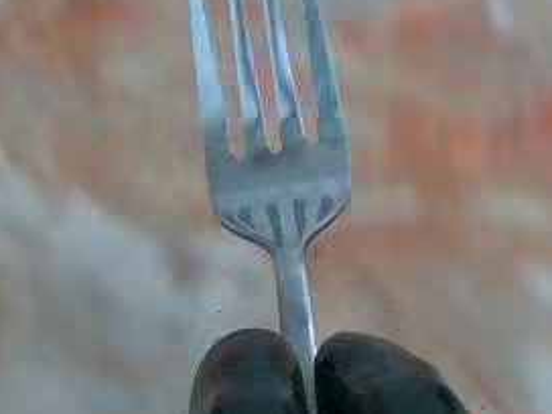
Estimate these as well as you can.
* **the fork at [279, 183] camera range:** 129 mm
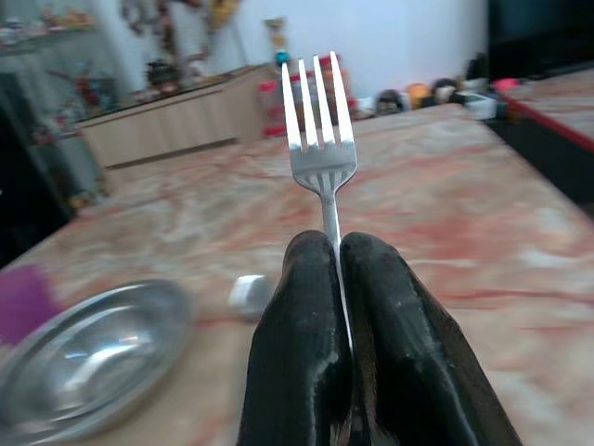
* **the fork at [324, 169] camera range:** 124 mm
